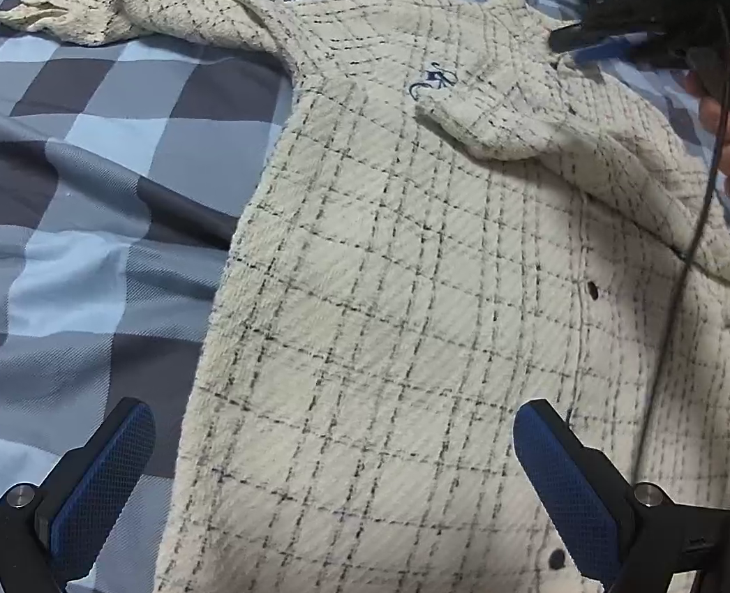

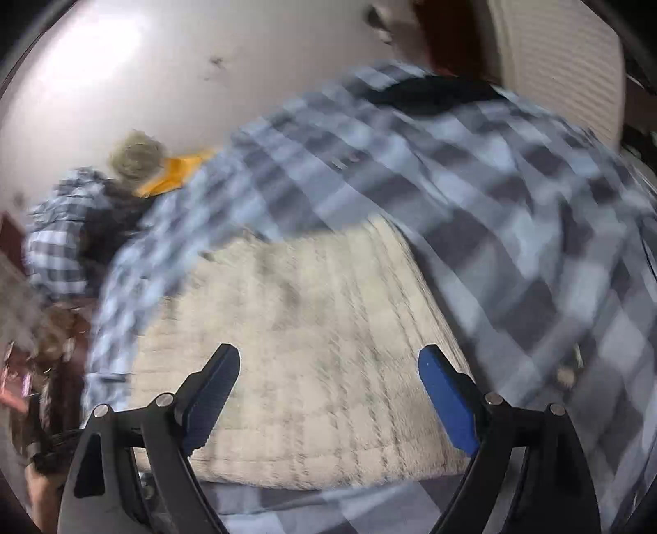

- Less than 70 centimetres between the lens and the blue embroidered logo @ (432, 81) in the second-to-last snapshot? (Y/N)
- Y
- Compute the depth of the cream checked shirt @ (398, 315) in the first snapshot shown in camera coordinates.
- Roughly 25.5 centimetres
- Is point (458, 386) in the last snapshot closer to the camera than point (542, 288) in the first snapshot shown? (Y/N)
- Y
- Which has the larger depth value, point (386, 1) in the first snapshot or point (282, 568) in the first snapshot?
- Point (386, 1) in the first snapshot
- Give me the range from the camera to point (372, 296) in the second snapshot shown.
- Roughly 22.2 centimetres
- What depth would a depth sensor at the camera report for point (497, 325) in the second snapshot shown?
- Roughly 17.0 centimetres
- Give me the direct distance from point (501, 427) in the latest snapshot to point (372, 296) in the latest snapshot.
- Roughly 17.5 centimetres
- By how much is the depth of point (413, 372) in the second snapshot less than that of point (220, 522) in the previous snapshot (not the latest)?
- 2.8 centimetres
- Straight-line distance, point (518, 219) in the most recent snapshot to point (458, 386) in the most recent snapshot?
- Roughly 22.6 centimetres
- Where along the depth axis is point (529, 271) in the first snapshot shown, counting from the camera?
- Roughly 29.8 centimetres
